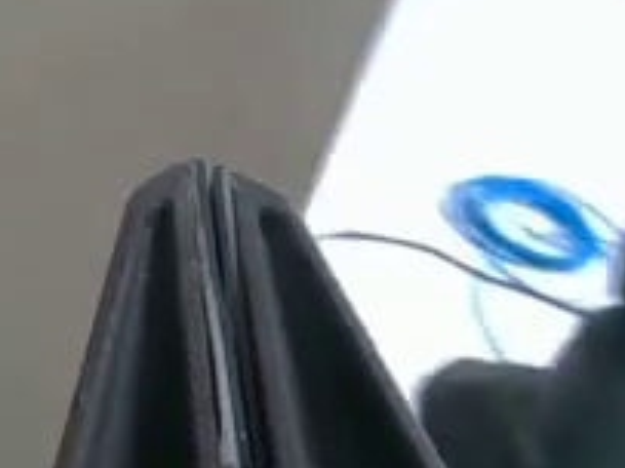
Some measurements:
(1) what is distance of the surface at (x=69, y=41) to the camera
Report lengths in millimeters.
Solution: Somewhere near 362 millimeters.
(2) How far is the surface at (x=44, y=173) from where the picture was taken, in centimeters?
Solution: The camera is 39.6 centimeters from the surface at (x=44, y=173).
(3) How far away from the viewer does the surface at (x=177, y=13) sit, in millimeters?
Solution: The camera is 354 millimeters from the surface at (x=177, y=13).
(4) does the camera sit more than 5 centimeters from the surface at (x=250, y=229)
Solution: Yes.
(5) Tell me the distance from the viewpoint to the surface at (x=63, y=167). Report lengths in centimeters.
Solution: 39.4 centimeters, roughly.
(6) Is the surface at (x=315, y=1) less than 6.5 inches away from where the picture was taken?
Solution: No.
